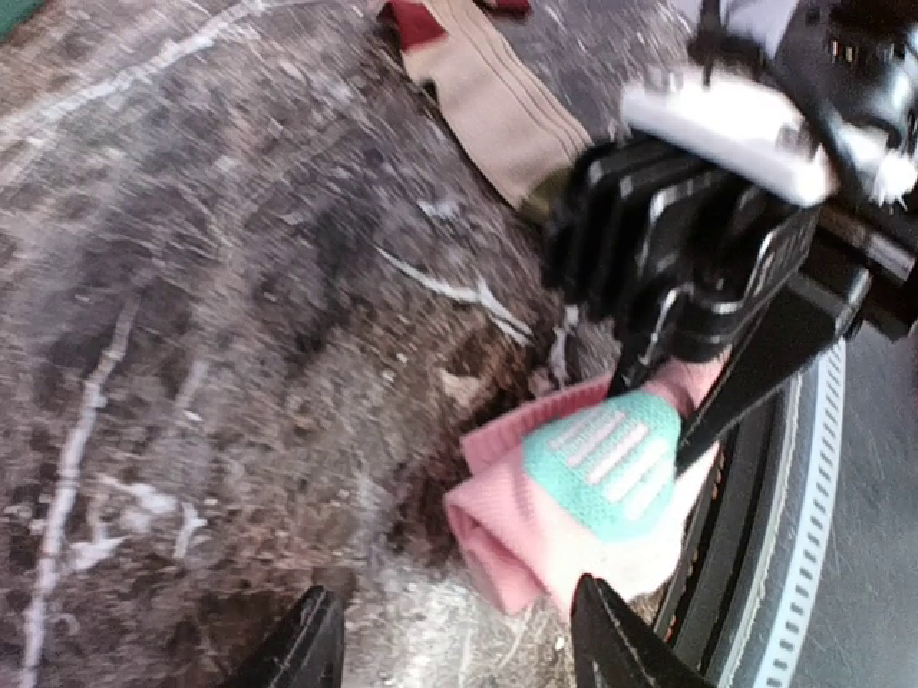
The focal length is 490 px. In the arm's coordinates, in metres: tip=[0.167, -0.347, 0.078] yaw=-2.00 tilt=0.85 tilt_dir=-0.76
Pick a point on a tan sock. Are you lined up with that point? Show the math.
Tan sock: at (514, 129)
Where the gripper would land if lowered straight down: (383, 574)
Error right in the image ≈ 0.058 m
Error up in the image ≈ 0.202 m
Image right, in the arm's axes = (cos(yaw), sin(yaw)) = (cos(-2.00), sin(-2.00)) = (-0.416, -0.909)
Image up, in the arm's axes = (-sin(yaw), cos(yaw)) = (0.909, -0.416)
Move = error right · image right + error up · image up = 0.058 · (-0.416, -0.909) + 0.202 · (0.909, -0.416) = (0.159, -0.137) m
Target = tip + move = (0.167, -0.347) + (0.159, -0.137) = (0.326, -0.484) m
Distance to move = √(0.159² + (-0.137)²) = 0.210 m
Lined up (within 0.02 m)? 0.210 ≥ 0.02, so no
